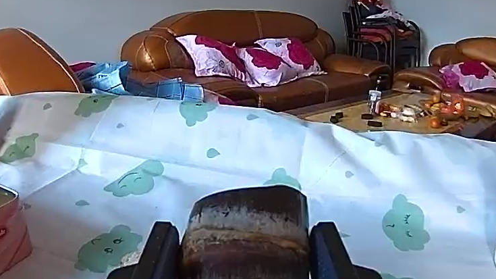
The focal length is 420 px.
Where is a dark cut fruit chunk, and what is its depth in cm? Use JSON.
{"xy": [243, 259], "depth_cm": 10.0}
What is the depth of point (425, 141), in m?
0.396
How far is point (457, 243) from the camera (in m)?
0.317
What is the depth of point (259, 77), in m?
2.690
